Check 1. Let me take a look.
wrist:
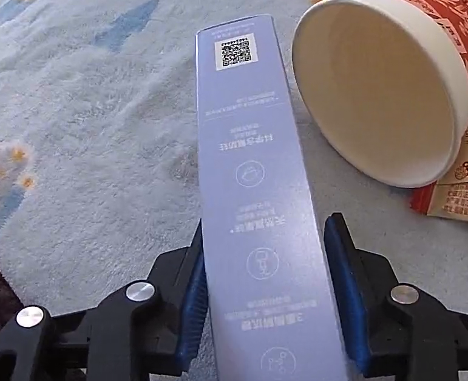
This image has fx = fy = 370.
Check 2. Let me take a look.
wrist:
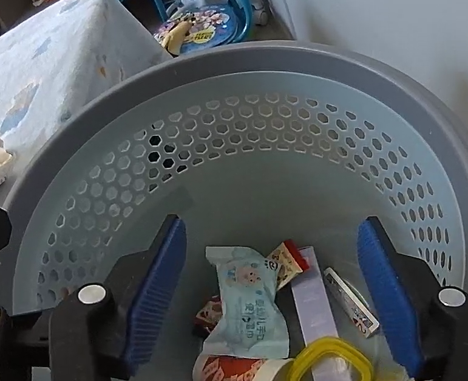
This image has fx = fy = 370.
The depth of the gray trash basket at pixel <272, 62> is 22.7 centimeters.
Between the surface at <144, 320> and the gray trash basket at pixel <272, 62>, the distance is 18.8 centimeters.
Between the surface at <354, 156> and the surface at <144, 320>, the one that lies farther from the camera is the surface at <354, 156>.
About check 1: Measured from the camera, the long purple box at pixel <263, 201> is 9.9 centimeters away.
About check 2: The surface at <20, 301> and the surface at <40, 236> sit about 4.8 centimeters from each other.
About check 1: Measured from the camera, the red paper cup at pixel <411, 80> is 9.5 centimeters away.
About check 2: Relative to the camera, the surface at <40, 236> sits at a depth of 21.5 centimeters.
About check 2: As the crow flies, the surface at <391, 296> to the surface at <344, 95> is 15.4 centimeters.
